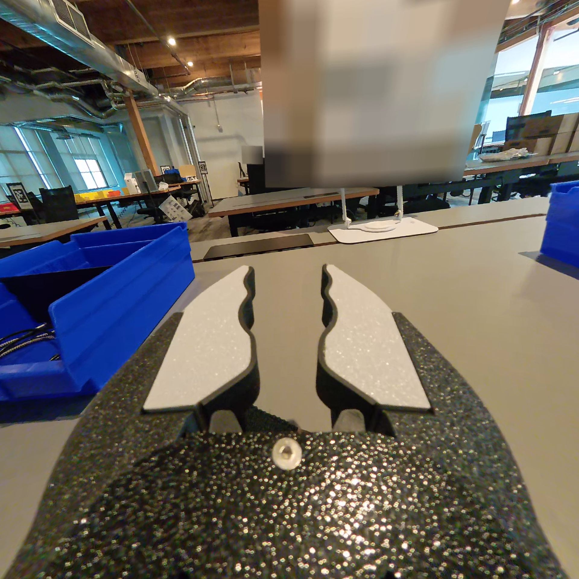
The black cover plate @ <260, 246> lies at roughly 23.1 inches from the camera.
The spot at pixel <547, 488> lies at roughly 5.3 inches from the camera.
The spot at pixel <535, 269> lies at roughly 13.6 inches from the camera.
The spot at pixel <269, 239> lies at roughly 24.6 inches from the camera.
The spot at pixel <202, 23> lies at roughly 162.4 inches from the camera.
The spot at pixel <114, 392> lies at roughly 2.6 inches from the camera.
